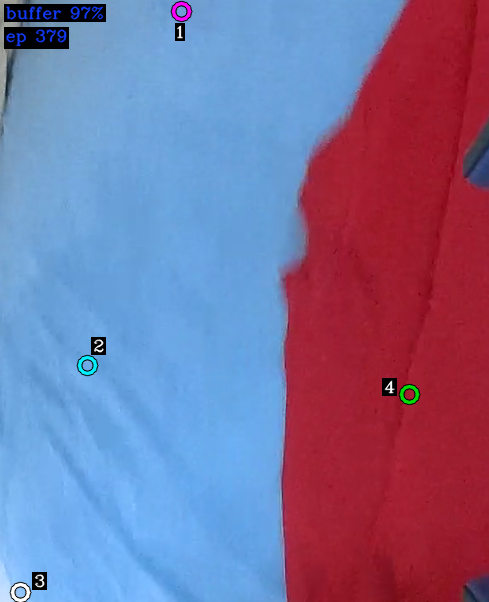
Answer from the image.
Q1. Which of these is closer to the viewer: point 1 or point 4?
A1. point 4

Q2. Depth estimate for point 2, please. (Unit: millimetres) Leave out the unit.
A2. 667

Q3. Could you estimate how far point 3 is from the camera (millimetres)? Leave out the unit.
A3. 803

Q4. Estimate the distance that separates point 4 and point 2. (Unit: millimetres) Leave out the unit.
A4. 426

